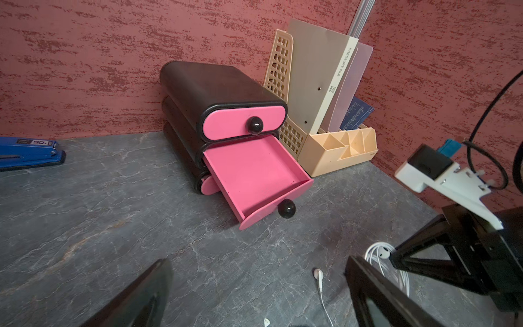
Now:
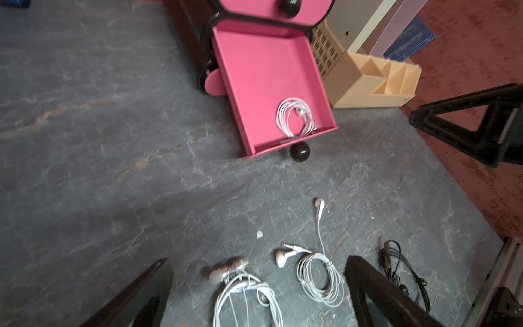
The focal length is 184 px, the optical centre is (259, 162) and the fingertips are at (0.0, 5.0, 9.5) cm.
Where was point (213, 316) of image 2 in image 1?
out of view
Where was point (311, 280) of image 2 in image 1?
out of view
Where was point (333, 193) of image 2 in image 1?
[329, 260]
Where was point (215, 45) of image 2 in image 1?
[206, 161]
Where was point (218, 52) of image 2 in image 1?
[209, 165]
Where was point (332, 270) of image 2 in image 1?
out of view
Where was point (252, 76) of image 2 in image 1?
[237, 174]
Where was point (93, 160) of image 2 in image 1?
[110, 281]
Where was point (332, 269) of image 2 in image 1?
out of view
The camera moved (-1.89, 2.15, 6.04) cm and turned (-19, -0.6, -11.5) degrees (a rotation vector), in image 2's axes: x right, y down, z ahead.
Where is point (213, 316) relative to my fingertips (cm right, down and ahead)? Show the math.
In image 1: out of view, so can't triangulate
Depth by eye ≈ 18.4 cm
Right of the camera ≈ -4.6 cm
Down from the camera ≈ 14.5 cm
From the fingertips = (right, down, depth) − fingertips = (-4.6, 14.5, 18.4) − (0.0, 5.0, 9.5) = (-4.6, 9.5, 8.9) cm
Would the fingertips close on that exact spot? no
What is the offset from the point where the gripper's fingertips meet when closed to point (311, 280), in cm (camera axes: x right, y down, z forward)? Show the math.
In image 1: out of view, so can't triangulate
Depth by eye ≈ 22.6 cm
Right of the camera ≈ 6.4 cm
Down from the camera ≈ 13.6 cm
From the fingertips = (right, down, depth) − fingertips = (6.4, 13.6, 22.6) − (0.0, 5.0, 9.5) = (6.4, 8.6, 13.1) cm
Would the fingertips close on that exact spot? no
